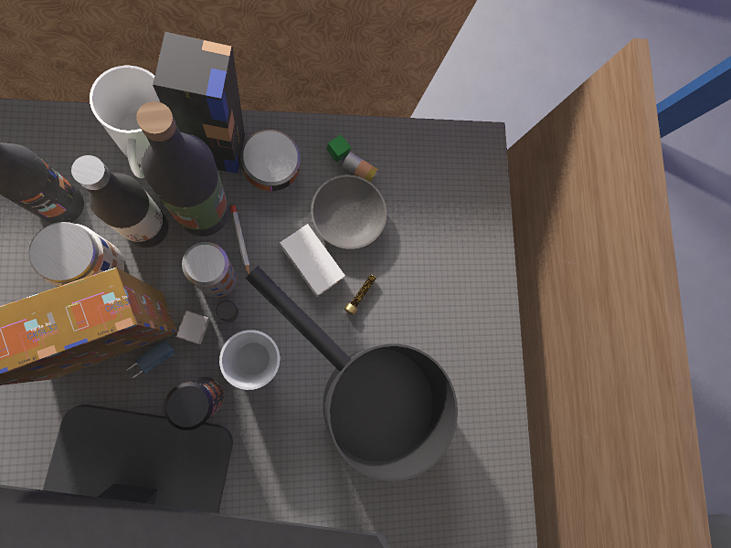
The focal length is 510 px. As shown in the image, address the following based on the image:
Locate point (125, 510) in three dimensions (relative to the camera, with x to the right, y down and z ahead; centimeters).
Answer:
(-25.4, 25.1, 54.2)

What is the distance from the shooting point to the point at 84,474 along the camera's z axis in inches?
25.81

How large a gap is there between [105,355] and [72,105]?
0.368 m

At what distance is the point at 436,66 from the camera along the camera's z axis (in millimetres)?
1216

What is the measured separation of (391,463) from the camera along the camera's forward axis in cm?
71.1

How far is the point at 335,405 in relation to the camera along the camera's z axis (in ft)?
2.389

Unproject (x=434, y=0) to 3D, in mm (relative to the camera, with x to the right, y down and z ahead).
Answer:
(133, -528, 986)

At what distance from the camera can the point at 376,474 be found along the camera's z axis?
646 mm

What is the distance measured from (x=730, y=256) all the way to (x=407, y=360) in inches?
64.54

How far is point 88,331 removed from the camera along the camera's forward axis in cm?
49.4

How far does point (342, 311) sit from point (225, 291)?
0.170 m

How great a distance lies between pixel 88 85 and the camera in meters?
1.249

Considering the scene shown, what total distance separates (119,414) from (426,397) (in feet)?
1.381

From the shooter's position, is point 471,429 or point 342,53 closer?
point 471,429

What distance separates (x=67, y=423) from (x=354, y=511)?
39.8 centimetres

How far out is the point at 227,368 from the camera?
2.123ft

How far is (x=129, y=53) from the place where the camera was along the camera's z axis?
3.687 feet

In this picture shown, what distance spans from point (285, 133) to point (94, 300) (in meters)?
0.397

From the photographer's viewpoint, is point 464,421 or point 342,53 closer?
point 464,421

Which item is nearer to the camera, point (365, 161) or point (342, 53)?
point (365, 161)

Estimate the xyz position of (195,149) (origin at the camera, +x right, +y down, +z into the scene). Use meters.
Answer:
(-0.177, -0.130, 0.533)
